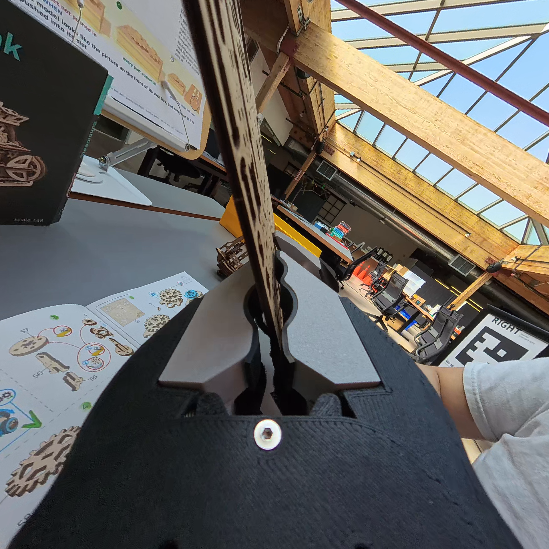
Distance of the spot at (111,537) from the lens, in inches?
1.5 in
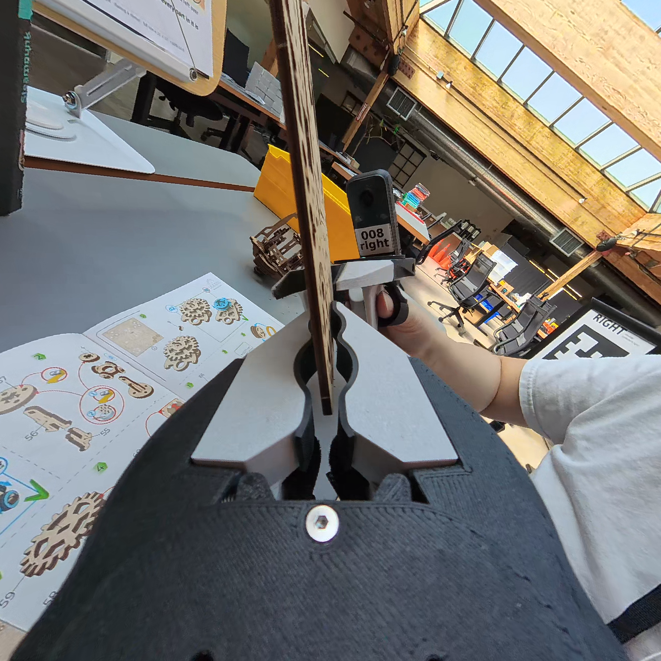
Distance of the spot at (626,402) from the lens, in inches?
11.2 in
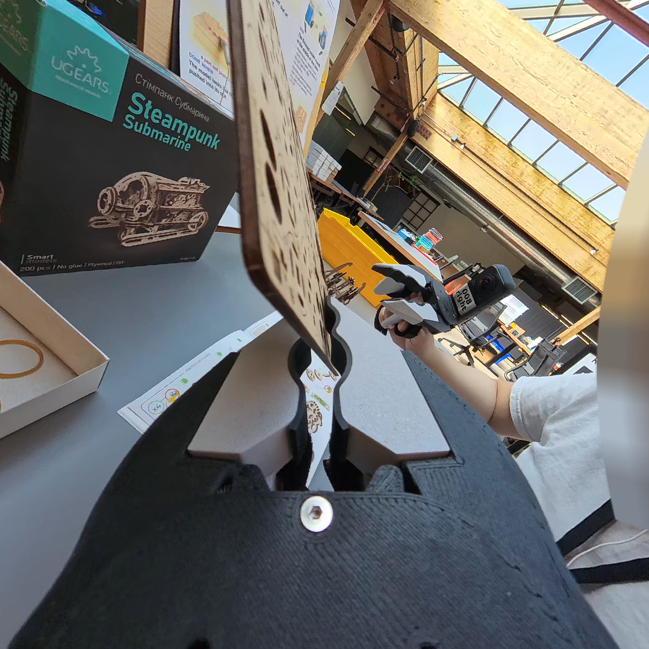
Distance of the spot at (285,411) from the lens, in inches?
2.9 in
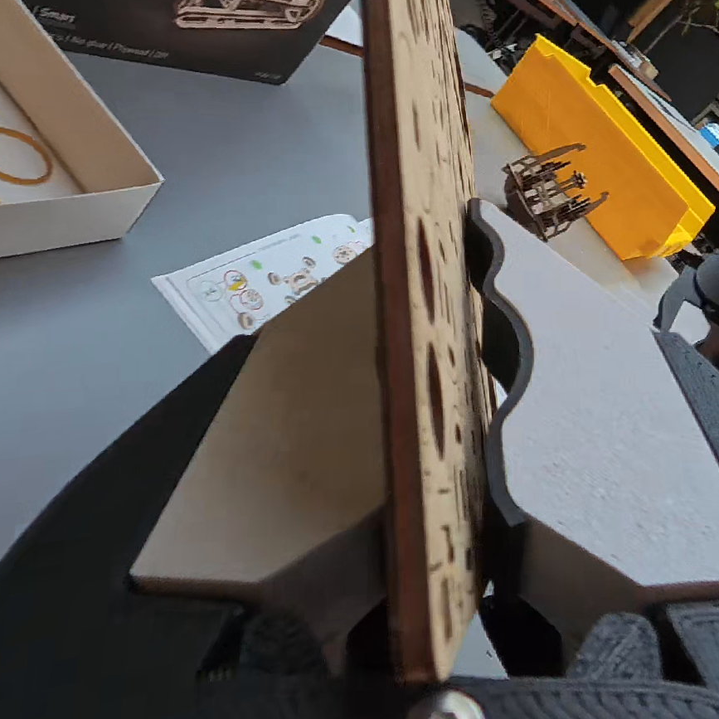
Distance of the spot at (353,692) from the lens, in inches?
2.3 in
